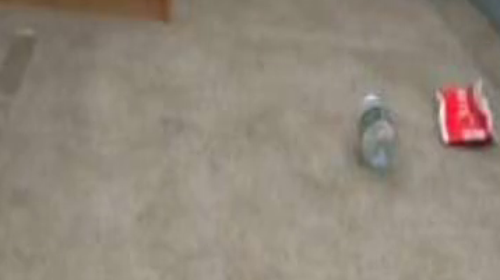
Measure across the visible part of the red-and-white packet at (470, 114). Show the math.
Physical span ≈ 8.7 cm
Edge pixels: (438, 120), (489, 111)
Span in the image = √((489 - 438)² + (120 - 111)²) = 52 px
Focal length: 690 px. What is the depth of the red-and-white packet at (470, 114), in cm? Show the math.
Depth = focal length · physical span / span in the image = 690 · 8.7 / 52 = 115.4 cm
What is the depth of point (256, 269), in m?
0.867
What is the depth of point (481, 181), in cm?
110.3
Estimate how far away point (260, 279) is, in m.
0.854
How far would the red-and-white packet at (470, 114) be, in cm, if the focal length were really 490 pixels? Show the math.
Depth = focal length · physical span / span in the image = 490 · 8.7 / 52 = 82.0 cm
